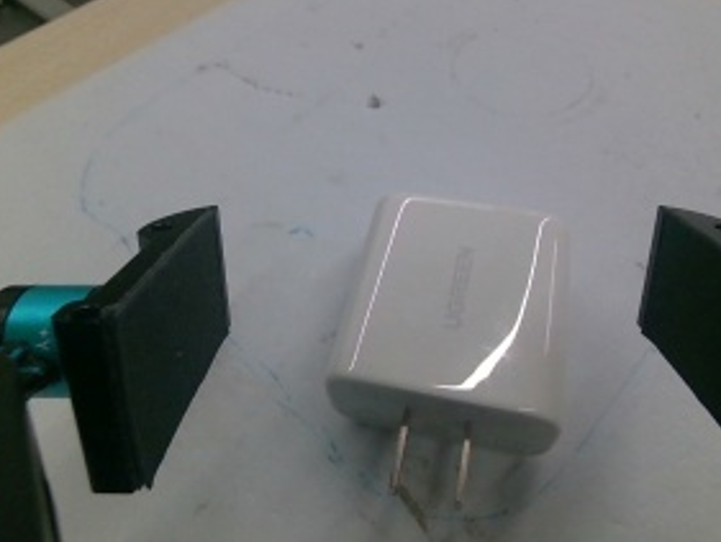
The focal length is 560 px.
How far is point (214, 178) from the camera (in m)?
0.177
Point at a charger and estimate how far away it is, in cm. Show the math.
Pixel: (447, 355)
Endpoints: (337, 337), (564, 366)
Size in the image = √((564 - 337)² + (366 - 337)²) = 229 px
Actual size ≈ 4.6 cm
Depth = focal length × actual size / size in the image = 560 × 4.6 / 229 = 11.2 cm
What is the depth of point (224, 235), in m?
0.164
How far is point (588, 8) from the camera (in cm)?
22.1
